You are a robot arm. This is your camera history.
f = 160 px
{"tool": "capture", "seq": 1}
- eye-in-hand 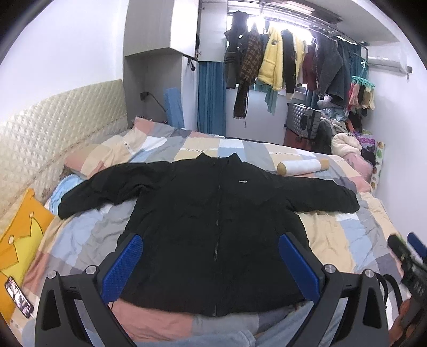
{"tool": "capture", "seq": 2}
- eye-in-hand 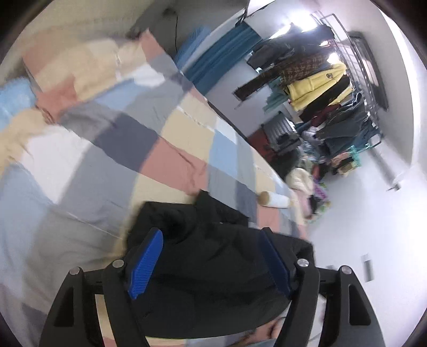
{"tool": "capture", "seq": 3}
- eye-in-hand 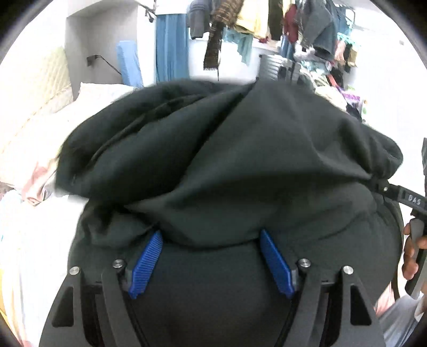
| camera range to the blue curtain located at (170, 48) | 1.381m |
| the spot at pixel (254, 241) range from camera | 0.107m |
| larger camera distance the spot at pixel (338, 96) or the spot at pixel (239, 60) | The spot at pixel (239, 60) |
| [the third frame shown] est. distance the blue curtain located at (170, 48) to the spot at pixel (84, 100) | 1.478m |
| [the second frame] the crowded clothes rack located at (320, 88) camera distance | 0.939m |
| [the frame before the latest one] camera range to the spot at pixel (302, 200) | 1.826m |
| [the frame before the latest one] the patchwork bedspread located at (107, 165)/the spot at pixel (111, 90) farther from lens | The spot at pixel (111, 90) |
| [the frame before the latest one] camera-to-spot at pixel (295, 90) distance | 1.042m |
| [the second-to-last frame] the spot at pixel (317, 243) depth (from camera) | 1.702m |
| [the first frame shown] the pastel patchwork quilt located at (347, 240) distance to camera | 0.435m |
